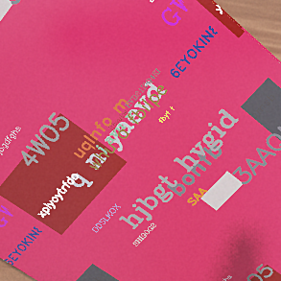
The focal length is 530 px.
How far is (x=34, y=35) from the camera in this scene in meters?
0.190

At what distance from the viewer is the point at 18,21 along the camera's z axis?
0.189 metres

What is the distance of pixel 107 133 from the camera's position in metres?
0.203

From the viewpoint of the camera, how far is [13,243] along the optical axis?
0.225m

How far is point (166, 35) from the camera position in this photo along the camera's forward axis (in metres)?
0.187

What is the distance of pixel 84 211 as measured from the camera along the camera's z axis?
0.713ft

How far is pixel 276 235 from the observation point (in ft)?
0.710

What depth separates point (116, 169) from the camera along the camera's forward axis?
0.209 m
